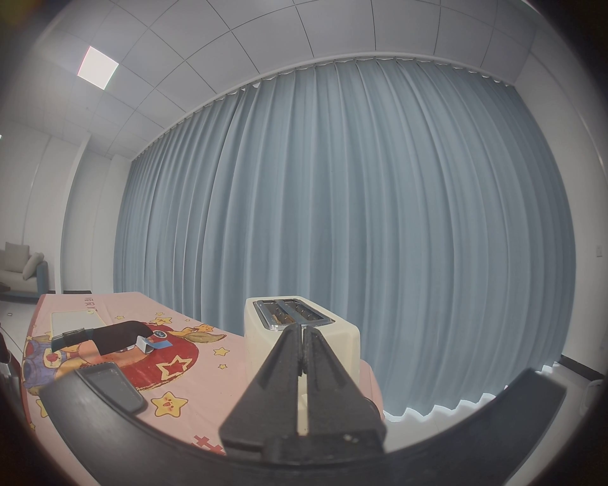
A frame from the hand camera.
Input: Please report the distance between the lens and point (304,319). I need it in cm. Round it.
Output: 21 centimetres
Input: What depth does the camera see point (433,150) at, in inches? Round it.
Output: 29 inches
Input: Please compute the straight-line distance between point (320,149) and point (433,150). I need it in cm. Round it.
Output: 69 centimetres
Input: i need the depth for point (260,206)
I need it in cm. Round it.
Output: 102 centimetres
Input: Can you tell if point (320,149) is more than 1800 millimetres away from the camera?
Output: no
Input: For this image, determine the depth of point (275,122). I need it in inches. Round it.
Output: 43 inches
